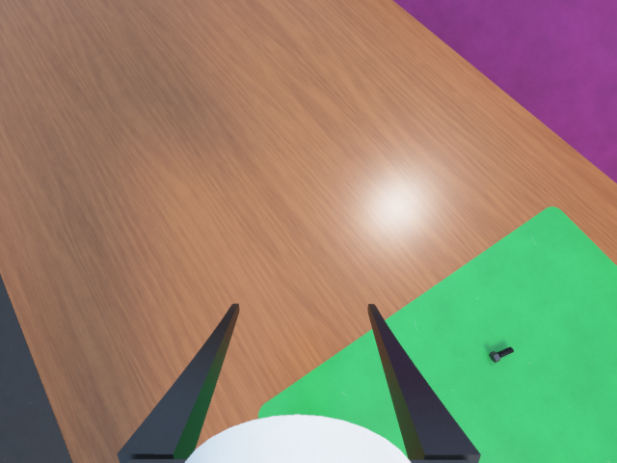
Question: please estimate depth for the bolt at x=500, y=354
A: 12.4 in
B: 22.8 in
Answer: A

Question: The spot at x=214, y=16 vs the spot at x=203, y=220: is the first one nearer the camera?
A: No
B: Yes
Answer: A

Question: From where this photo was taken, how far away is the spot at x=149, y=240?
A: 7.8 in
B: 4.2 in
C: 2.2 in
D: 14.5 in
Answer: D

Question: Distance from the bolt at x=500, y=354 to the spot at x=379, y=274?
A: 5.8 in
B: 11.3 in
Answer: A

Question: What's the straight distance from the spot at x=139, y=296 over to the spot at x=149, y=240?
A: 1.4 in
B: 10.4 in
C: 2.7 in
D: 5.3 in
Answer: C

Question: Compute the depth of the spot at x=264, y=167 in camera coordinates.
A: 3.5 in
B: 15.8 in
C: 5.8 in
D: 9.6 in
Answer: B

